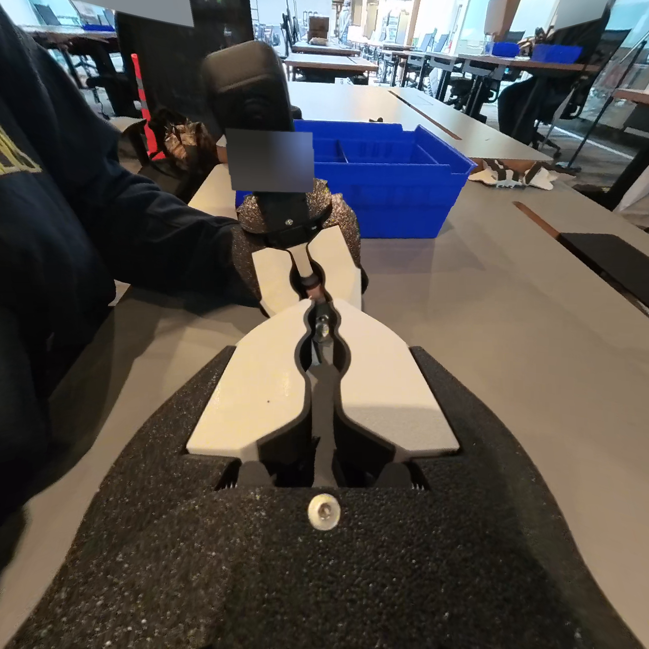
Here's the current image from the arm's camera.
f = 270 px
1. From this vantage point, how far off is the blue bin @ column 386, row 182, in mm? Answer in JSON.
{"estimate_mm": 328}
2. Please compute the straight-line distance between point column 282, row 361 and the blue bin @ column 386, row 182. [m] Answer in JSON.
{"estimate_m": 0.315}
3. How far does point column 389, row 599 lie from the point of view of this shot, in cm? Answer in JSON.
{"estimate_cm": 3.9}
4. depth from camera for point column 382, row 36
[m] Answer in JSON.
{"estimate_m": 4.802}
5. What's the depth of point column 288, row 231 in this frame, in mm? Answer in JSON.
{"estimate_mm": 199}
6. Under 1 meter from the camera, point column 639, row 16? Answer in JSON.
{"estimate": false}
